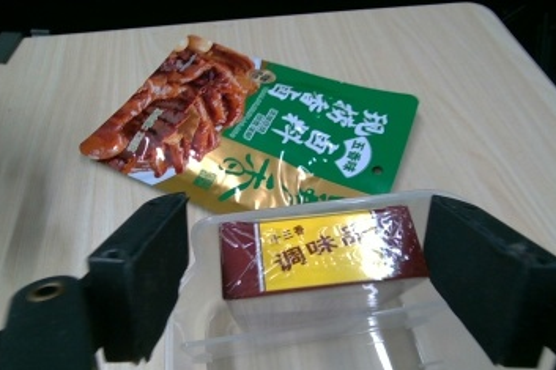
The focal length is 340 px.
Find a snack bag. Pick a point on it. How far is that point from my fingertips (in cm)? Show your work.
Where the fingertips would meet: pixel (299, 209), depth ≈ 11.2 cm
Snack bag: pixel (241, 131), depth ≈ 26.6 cm
Ahead = object depth - fingertip depth = 26.6 - 11.2 = 15.4 cm
Right of the fingertips ≈ -3.2 cm
Down from the fingertips ≈ -5.1 cm
Straight-line distance = sqrt(ahead^2 + right^2 + down^2) = sqrt(15.4^2 + (-3.2)^2 + (-5.1)^2) = 16.5 cm
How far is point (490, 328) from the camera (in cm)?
7.1
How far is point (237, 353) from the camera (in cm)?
19.4
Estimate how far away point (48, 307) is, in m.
0.057
